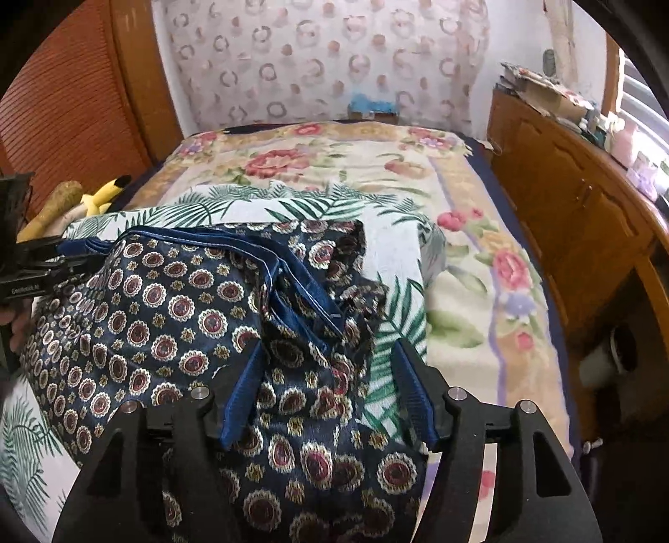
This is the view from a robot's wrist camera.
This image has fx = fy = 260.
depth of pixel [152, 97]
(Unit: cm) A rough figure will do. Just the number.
115

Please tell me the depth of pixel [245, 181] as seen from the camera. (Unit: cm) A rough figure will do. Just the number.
79

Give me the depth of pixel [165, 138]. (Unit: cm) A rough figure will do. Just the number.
145

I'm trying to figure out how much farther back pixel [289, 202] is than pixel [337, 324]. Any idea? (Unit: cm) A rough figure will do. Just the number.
9

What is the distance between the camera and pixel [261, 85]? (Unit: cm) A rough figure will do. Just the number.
144

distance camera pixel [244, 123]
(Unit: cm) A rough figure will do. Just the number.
169

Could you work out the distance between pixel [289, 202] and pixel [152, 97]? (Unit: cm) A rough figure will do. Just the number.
194

